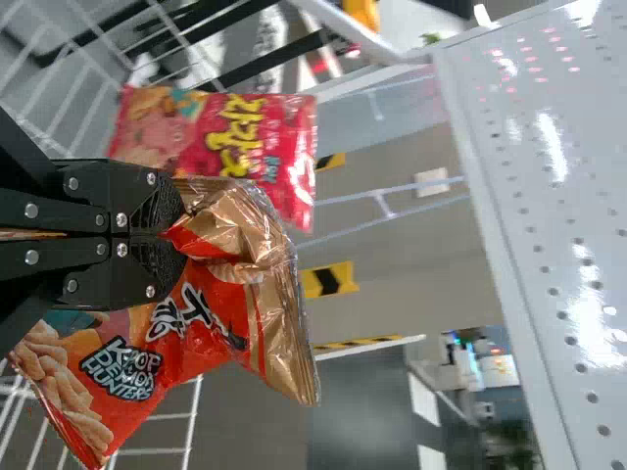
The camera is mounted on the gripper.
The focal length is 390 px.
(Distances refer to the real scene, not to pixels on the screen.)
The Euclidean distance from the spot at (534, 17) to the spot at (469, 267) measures one hundred fourteen centimetres.
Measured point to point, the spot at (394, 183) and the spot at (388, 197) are seven centimetres apart.
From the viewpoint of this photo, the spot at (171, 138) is thirty-eight centimetres away.
